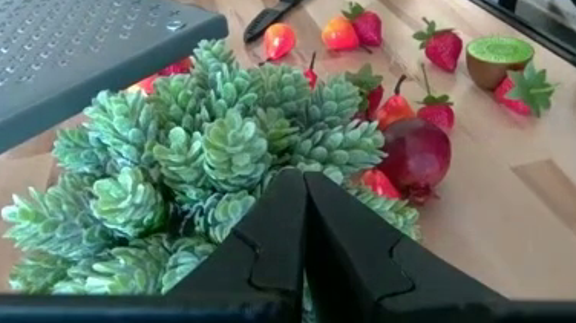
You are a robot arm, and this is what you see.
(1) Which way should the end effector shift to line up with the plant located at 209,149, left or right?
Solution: Should be left.
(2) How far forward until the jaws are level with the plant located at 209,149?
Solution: The plant located at 209,149: 0.042 meters.
